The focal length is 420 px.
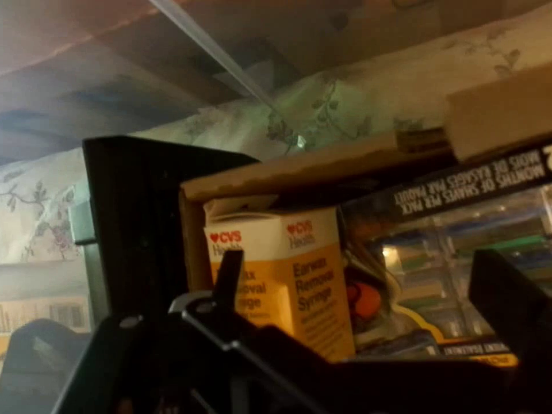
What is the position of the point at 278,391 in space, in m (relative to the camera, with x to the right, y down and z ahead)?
(0.000, 0.036, 0.082)

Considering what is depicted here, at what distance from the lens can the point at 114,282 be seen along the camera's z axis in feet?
0.56

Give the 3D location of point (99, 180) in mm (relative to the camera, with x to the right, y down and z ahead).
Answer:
(-72, -11, 174)

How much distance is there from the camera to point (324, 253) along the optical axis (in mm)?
189

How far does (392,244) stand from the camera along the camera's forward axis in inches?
7.25

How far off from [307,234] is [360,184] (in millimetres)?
34

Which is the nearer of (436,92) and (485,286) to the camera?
(485,286)

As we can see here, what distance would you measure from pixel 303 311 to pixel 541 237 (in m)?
0.09

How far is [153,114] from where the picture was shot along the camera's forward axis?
0.31 metres

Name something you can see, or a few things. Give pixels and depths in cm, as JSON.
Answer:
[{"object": "razor pack", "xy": [491, 253], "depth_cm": 14.7}, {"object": "black panel", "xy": [134, 219], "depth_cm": 18.1}]

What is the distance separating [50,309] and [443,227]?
0.26 meters

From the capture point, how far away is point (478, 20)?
0.23 meters

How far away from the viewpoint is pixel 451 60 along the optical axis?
232 mm

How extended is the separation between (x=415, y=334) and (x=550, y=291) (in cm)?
5.6

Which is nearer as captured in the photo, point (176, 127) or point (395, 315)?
point (395, 315)

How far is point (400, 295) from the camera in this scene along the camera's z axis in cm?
18.5

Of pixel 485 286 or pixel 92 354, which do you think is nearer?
pixel 92 354

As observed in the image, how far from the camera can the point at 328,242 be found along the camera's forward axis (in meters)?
0.19
